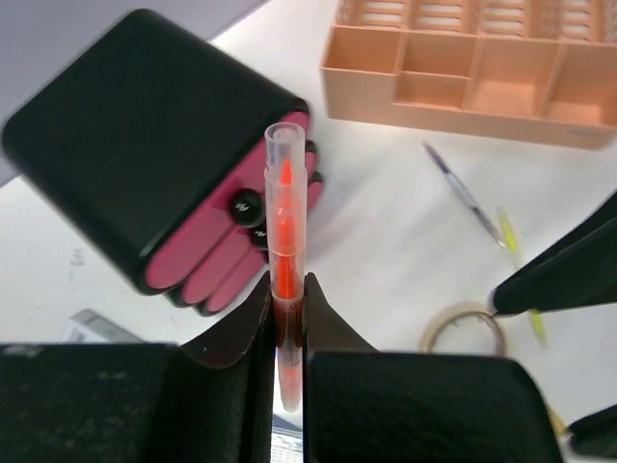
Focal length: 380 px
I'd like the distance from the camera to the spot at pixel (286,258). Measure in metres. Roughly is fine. Close to 0.10 m.
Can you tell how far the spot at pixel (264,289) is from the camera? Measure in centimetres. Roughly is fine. It's about 12 cm away.
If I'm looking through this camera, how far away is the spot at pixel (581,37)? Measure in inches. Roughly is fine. Depth: 19 in.
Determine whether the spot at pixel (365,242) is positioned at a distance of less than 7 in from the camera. nope
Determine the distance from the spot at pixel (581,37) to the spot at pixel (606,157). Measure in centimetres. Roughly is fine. About 17 cm.
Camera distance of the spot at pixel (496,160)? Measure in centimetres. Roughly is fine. 44 cm.
